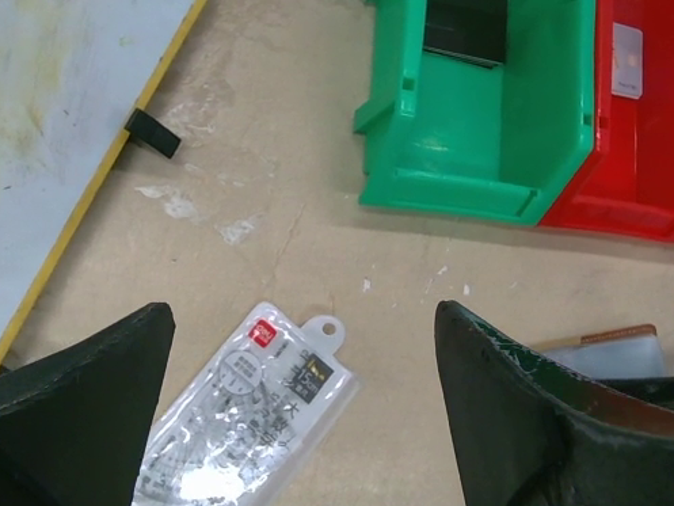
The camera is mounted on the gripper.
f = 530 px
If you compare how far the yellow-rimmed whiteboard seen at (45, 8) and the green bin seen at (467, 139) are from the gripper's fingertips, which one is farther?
the green bin
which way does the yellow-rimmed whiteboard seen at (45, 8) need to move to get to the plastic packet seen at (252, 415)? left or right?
right
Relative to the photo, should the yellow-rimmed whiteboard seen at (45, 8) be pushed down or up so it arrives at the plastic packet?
down
